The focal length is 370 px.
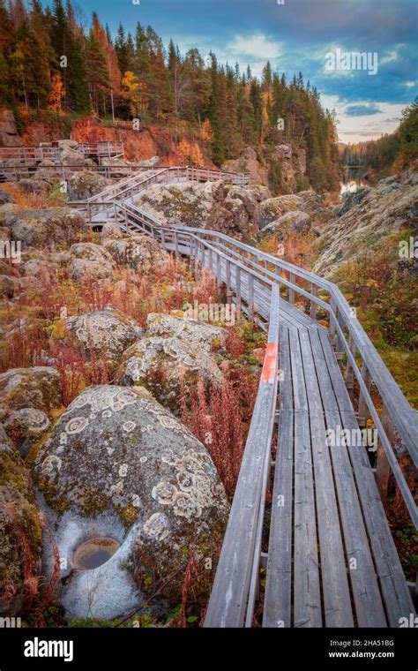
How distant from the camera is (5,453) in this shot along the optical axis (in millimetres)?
3268

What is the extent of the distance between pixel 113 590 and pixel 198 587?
0.67m

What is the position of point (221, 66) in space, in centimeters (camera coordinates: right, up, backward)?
(248, 5216, -7206)

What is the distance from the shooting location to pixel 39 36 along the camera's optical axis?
4716 cm

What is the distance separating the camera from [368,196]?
48.0 ft

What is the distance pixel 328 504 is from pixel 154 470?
167 cm

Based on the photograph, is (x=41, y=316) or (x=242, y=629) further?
(x=41, y=316)

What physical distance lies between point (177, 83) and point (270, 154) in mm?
23678

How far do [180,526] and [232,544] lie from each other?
3.47ft

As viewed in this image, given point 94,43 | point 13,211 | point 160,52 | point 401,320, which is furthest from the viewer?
point 160,52

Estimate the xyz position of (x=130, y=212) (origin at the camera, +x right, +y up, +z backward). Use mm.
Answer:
(-3895, 6140, -18516)

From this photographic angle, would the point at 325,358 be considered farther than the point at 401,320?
No

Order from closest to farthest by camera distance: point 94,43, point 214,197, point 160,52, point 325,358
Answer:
point 325,358 → point 214,197 → point 94,43 → point 160,52

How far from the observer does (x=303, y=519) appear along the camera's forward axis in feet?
11.0

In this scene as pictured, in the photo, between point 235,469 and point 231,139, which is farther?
point 231,139

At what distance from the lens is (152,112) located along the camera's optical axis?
57.7 meters

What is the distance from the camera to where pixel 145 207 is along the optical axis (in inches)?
746

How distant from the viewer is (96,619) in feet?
9.18

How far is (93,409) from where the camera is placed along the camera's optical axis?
154 inches

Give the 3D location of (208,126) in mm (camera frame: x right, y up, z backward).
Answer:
(-74, 35102, -62438)

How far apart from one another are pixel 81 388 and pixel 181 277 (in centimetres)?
746

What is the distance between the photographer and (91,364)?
6066 mm

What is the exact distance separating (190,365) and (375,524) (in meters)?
3.25
